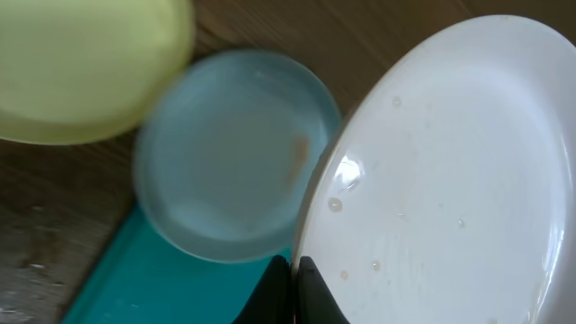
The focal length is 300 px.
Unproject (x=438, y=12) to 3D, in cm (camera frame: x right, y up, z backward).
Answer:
(19.6, 19.5, -38.8)

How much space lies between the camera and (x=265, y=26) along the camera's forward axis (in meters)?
0.288

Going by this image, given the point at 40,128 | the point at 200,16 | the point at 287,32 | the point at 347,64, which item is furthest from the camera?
the point at 347,64

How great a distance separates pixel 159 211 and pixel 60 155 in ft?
0.278

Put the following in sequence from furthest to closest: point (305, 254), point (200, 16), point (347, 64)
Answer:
point (347, 64), point (200, 16), point (305, 254)

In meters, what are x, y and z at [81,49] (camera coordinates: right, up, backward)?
(-0.153, 0.083, -0.222)

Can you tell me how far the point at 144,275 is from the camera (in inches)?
10.35

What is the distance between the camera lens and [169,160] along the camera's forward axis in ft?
0.853

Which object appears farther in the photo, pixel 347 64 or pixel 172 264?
pixel 347 64

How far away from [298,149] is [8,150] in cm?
22.9

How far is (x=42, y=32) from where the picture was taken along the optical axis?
21.2 cm

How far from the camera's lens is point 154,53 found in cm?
24.1

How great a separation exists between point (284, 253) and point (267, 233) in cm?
3.1

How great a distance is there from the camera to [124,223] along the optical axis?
0.253 metres

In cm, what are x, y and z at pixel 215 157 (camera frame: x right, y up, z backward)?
(-6.6, 0.4, -27.6)

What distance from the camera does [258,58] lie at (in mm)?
288

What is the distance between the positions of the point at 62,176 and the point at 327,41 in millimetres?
271

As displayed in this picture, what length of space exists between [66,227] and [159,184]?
0.075m

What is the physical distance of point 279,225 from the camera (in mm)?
313

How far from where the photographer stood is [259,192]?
29.8cm

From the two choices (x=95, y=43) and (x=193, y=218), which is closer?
(x=95, y=43)

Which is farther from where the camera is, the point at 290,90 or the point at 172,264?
the point at 290,90

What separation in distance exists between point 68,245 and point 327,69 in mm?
286
